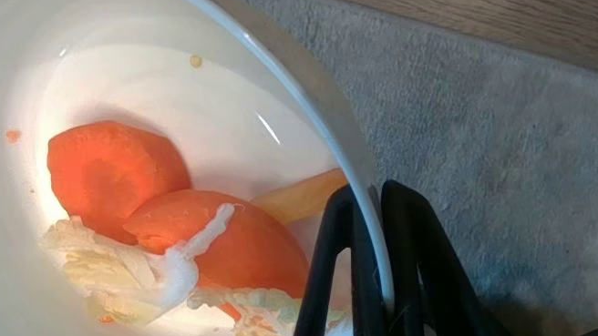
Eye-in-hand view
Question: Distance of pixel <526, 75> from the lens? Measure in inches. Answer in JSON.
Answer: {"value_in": 26.3}

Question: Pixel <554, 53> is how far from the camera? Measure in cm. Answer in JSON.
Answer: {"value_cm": 65.6}

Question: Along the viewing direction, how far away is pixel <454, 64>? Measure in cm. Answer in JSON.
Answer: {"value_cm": 68.3}

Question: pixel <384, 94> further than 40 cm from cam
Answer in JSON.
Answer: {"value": true}

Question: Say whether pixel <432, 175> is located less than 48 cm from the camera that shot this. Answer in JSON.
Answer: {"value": false}

